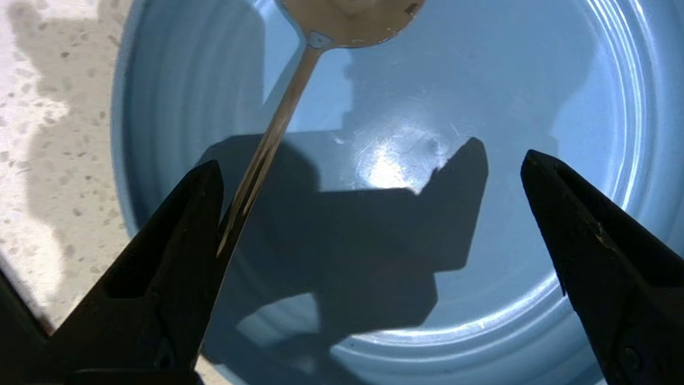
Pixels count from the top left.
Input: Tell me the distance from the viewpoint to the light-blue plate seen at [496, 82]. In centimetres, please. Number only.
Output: 13.9
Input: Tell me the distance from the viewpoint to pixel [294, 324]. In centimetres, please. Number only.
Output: 13.6
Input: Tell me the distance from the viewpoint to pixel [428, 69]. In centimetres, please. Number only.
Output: 13.5
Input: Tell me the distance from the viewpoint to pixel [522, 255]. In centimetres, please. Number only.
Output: 14.6
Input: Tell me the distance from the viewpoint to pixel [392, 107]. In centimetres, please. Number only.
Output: 13.3
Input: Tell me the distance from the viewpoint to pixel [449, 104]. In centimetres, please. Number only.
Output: 13.7
